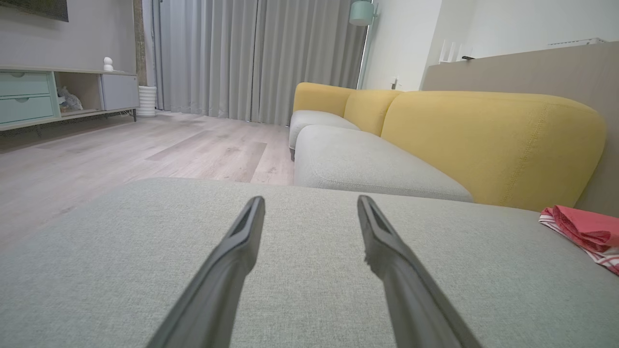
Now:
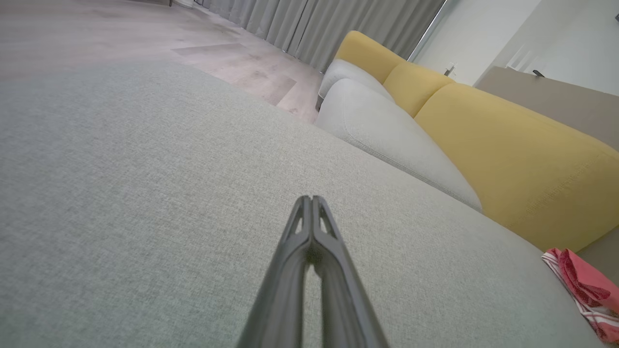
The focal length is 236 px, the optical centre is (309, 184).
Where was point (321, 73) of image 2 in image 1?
[287, 127]
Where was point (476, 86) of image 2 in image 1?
[421, 89]
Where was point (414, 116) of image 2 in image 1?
[380, 134]
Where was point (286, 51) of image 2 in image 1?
[250, 120]
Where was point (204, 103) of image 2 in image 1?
[172, 209]
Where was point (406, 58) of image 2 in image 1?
[354, 87]
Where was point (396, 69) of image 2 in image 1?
[349, 100]
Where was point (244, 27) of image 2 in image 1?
[207, 114]
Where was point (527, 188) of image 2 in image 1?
[501, 161]
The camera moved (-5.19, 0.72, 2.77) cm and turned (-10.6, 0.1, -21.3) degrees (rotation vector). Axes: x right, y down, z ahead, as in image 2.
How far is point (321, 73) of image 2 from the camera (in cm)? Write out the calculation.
In image 1: (287, 127)
Lens distortion: small
With the camera's turn undone = (287, 127) rotated by (10.6, -0.1, 21.3) degrees = (317, 74)
Disparity in x = 317 - 321 = -4 px, too small to triangulate
Depth ≈ 329.9 cm
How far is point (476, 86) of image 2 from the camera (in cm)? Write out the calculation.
In image 1: (421, 89)
Lens distortion: small
With the camera's turn undone = (421, 89) rotated by (10.6, -0.1, 21.3) degrees = (467, 88)
Disparity in x = 467 - 476 = -9 px, too small to triangulate
Depth ≈ 165.2 cm
